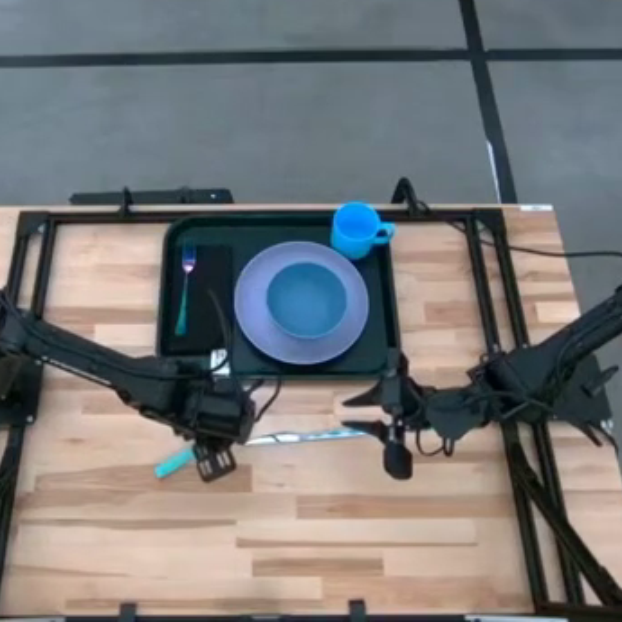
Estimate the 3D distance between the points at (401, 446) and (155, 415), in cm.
34.0
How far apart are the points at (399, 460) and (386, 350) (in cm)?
16.3
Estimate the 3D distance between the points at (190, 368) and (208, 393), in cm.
4.5
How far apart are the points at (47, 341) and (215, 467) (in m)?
0.320
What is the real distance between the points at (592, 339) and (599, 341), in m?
0.008
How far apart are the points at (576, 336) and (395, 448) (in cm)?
27.2
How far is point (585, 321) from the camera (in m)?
0.720
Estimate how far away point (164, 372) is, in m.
0.722
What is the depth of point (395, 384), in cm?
77.5
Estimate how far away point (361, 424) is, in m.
0.849
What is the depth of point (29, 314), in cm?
66.3
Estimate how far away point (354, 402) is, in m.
0.876
